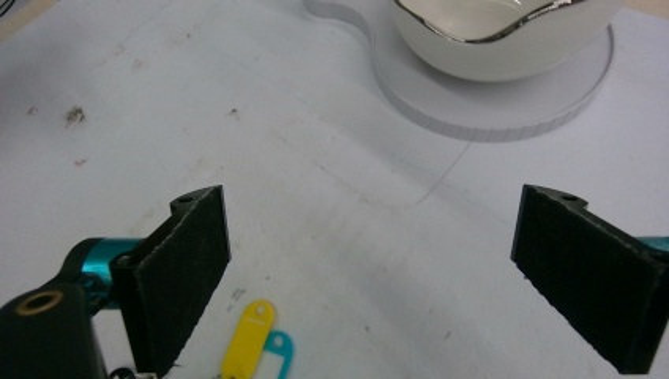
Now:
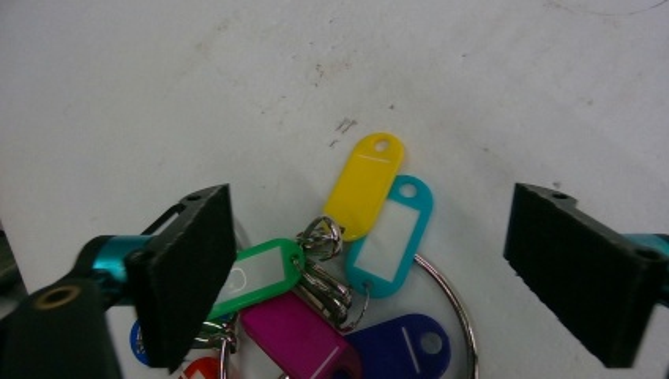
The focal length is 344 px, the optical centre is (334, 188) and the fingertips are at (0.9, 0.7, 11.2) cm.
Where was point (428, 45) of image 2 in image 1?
[290, 229]
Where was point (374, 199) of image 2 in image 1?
[255, 352]
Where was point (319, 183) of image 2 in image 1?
[220, 343]
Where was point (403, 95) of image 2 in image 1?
[274, 269]
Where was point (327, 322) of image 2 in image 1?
out of view
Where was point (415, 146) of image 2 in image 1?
[283, 307]
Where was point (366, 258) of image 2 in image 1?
out of view
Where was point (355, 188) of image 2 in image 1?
[242, 346]
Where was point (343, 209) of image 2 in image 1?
[234, 363]
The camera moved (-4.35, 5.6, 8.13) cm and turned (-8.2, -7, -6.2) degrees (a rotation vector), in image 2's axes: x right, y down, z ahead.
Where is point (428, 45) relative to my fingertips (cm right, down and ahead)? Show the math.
Match in image 1: (290, 229)
Lens distortion: small
Without the rotation = (290, 229) rotated by (8.2, 7, 6.2) degrees = (331, 177)
Parallax in y = 177 - 45 = 132 px
Pixels from centre = 177 - 188 = -11 px
Depth = (focal length * move down - pixels from centre * move ahead) / parallax = (344 * 5.6 - (-11) * 8.13) / 132 = (1926.4 - (-89.43)) / 132 = 2015.83 / 132 = 15.3 cm
Right of the camera = (x - centre x) * depth / focal length = (428 - 334) * 15.3 / 344 = 4.2 cm
Down from the camera = (y - centre y) * depth / focal length = (45 - 188) * 15.3 / 344 = -6.4 cm
From the fingertips = (right, down, depth) - fingertips = (4.2, -6.4, 15.3) - (0.9, 0.7, 11.2) = (3.3, -7.1, 4.1) cm
Between the fingers? no
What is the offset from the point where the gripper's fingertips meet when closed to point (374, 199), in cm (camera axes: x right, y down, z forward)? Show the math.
Match in image 1: (255, 352)
Lens distortion: small
Without the rotation = (255, 352) rotated by (8.2, 7, 6.2) degrees = (288, 286)
Parallax in y = 286 - 199 = 87 px
Pixels from centre = 286 - 188 = 98 px
Depth = (focal length * move down - pixels from centre * move ahead) / parallax = (344 * 5.6 - 98 * 8.13) / 87 = (1926.4 - 796.74) / 87 = 1129.66 / 87 = 13.0 cm
Right of the camera = (x - centre x) * depth / focal length = (374 - 334) * 13.0 / 344 = 1.5 cm
Down from the camera = (y - centre y) * depth / focal length = (199 - 188) * 13.0 / 344 = 0.4 cm
From the fingertips = (right, down, depth) - fingertips = (1.5, 0.4, 13.0) - (0.9, 0.7, 11.2) = (0.6, -0.3, 1.8) cm
Between the fingers? no
